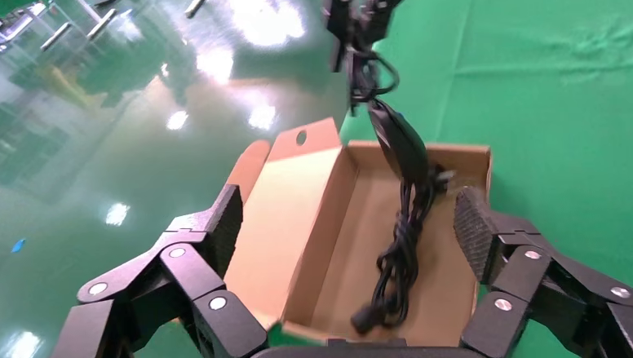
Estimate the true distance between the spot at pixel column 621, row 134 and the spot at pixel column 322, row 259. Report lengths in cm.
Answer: Somewhere around 36.7 cm.
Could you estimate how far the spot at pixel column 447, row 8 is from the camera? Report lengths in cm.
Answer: The camera is 60.6 cm from the spot at pixel column 447, row 8.
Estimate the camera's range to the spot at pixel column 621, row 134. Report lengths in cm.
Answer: Estimated at 38.4 cm.
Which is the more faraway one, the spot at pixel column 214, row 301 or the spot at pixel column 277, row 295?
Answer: That would be the spot at pixel column 277, row 295.
